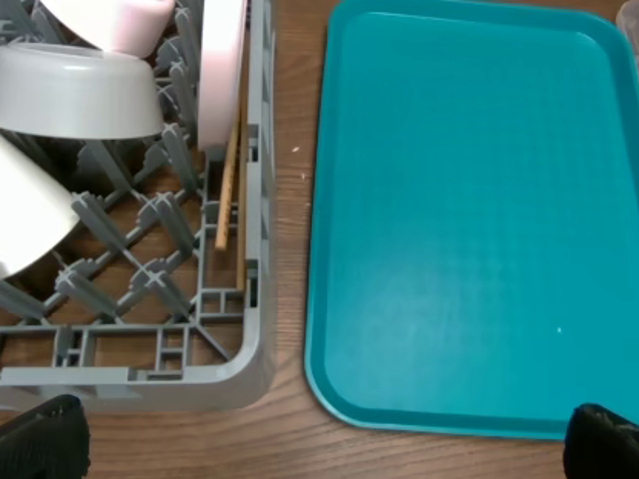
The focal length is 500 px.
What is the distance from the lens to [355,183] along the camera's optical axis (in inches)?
16.93

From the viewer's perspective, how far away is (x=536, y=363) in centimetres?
37.9

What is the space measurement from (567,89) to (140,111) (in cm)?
39.5

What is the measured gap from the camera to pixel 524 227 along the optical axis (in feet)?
1.386

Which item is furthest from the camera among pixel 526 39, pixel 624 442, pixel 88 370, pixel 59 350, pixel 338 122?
pixel 526 39

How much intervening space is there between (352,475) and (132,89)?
30.2cm

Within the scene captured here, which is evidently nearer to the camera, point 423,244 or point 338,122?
point 423,244

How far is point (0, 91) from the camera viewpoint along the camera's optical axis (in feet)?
1.008

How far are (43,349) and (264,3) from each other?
0.315m

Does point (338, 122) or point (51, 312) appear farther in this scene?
point (338, 122)

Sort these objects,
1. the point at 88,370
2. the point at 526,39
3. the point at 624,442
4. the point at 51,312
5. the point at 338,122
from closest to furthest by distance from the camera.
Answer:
the point at 624,442
the point at 88,370
the point at 51,312
the point at 338,122
the point at 526,39

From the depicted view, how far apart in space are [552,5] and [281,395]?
1.598 feet

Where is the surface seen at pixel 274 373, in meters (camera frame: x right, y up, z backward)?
(-0.033, -0.098, -0.362)

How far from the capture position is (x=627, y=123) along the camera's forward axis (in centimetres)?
46.7

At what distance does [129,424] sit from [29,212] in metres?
0.159

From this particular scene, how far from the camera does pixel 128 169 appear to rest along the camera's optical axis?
388mm

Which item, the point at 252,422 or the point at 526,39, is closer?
the point at 252,422

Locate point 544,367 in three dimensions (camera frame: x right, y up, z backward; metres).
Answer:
(0.173, -0.099, -0.378)

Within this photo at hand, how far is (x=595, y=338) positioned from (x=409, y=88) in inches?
10.70

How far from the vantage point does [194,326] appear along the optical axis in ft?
1.172

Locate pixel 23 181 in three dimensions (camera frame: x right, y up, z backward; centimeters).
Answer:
(-18.4, 3.6, -31.2)

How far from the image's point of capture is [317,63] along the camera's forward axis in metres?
0.479

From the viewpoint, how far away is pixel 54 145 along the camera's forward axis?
1.241ft
